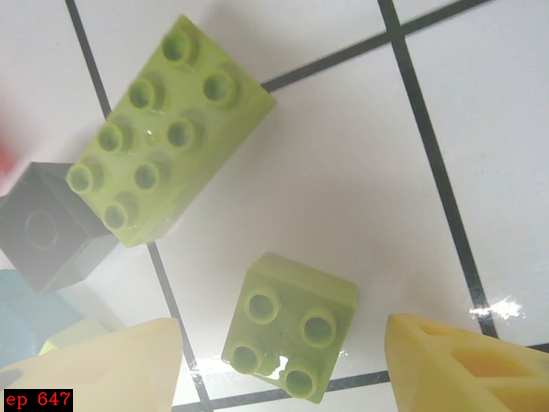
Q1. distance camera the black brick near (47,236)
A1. ~109 mm

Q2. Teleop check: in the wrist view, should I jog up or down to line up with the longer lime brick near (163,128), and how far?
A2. 50 mm up

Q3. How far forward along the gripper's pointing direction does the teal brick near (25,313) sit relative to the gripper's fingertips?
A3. ~21 mm

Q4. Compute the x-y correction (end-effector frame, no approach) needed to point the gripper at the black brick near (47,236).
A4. 76 mm to the left, 16 mm up

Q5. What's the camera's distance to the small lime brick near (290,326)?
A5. ~93 mm

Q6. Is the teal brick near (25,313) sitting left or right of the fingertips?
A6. left

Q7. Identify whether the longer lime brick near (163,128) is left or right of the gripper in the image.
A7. left

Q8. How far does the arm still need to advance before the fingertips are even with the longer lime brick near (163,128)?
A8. ~29 mm

